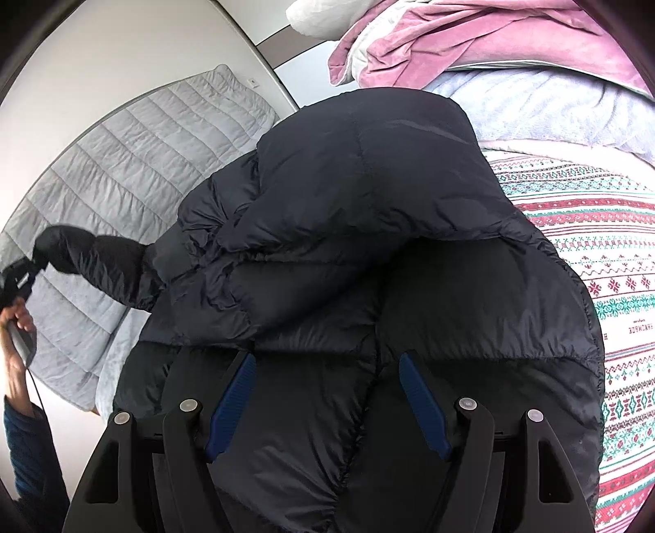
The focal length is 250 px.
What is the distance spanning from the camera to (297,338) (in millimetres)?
195

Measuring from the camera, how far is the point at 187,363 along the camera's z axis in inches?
9.76

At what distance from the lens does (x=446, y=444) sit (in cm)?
5.8

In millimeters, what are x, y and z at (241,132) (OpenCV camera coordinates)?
(-456, -794, 1084)

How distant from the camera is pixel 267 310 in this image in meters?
0.189

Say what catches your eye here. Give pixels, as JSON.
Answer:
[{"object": "pink blanket", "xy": [450, 37]}, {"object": "patterned bedsheet", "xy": [605, 262]}, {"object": "grey quilted cover", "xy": [122, 163]}]

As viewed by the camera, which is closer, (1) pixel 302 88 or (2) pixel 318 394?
(2) pixel 318 394

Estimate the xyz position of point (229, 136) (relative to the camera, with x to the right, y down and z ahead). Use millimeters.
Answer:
(-490, -730, 1017)

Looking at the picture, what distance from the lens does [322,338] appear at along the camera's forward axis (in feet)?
0.616

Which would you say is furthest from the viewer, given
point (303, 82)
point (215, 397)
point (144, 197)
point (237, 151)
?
point (303, 82)

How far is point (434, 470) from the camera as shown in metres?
0.090

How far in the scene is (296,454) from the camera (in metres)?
0.120

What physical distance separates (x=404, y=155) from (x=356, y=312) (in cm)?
12.7

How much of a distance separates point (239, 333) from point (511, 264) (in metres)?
0.209

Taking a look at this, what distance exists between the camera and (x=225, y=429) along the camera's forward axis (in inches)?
2.77

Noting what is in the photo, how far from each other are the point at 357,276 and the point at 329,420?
11.0cm

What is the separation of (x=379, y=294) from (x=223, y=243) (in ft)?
0.457

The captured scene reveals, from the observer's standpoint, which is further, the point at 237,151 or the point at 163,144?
the point at 237,151
